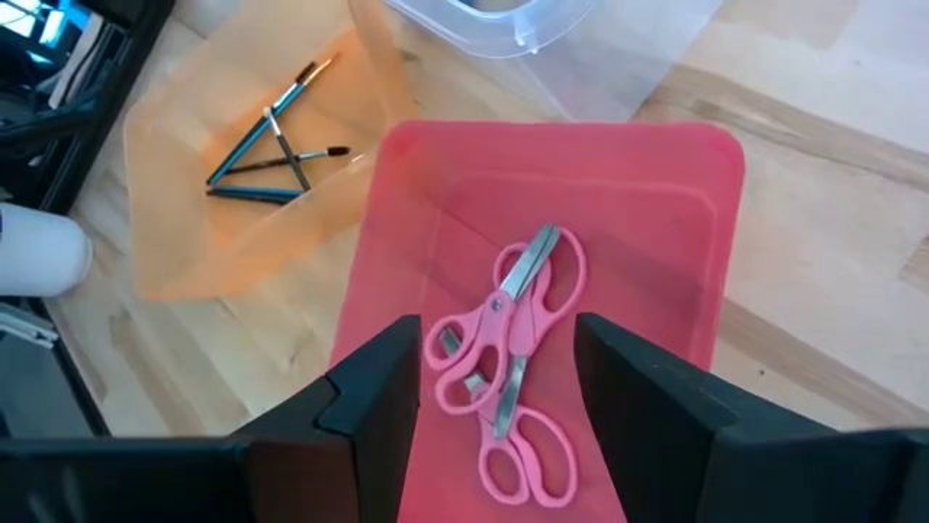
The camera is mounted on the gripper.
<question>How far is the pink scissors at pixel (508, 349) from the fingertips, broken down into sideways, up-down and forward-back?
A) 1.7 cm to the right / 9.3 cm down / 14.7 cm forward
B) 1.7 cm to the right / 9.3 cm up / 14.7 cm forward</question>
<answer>A</answer>
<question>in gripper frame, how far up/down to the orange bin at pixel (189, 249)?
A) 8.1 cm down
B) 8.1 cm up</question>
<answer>A</answer>
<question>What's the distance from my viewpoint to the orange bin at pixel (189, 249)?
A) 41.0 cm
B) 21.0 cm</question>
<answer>A</answer>
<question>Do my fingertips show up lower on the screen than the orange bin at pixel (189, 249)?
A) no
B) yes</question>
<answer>B</answer>
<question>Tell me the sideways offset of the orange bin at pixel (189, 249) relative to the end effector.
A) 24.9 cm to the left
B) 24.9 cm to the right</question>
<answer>A</answer>
